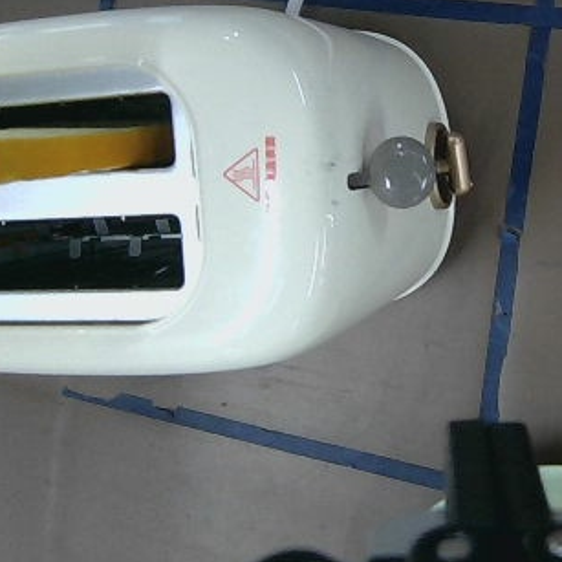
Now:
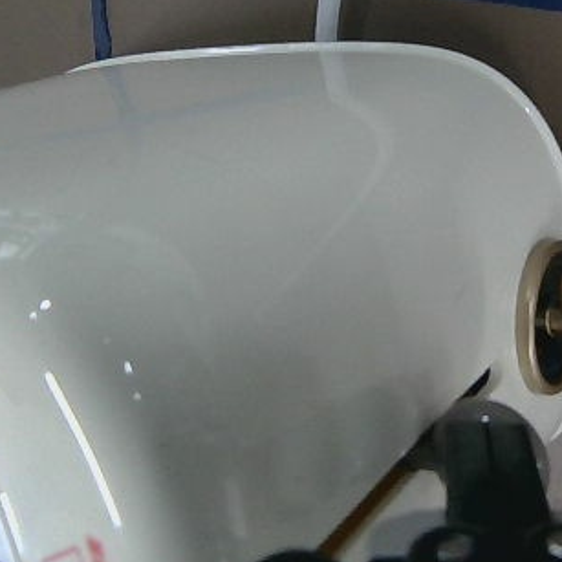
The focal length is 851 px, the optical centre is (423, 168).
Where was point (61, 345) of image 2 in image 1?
[254, 53]
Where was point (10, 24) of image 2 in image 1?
hidden
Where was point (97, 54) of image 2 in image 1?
hidden
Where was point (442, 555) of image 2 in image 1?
on the gripper
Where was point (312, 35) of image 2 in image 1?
hidden
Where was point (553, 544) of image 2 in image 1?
on the gripper
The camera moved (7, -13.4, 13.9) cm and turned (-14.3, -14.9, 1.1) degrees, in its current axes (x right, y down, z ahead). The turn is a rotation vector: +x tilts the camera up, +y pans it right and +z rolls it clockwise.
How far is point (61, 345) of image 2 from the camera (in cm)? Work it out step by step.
In image 1: (254, 53)
Lens distortion: small
Corrected for the turn = (254, 53) rotated by (14.3, 14.9, -1.1) degrees = (471, -171)
Parallax in y = -171 − 345 = -516 px
Pixels from centre = -171 − 168 = -339 px
Depth = (focal length × move down − pixels from centre × move ahead) ÷ parallax = (851 × (-13.4) − (-339) × 13.9) ÷ (-516) = (-11403.4 − (-4712.1)) ÷ (-516) = -6691.3 ÷ (-516) = 13.0 cm
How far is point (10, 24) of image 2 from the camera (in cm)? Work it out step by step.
In image 1: hidden, so can't triangulate
Estimated depth ≈ 36.3 cm
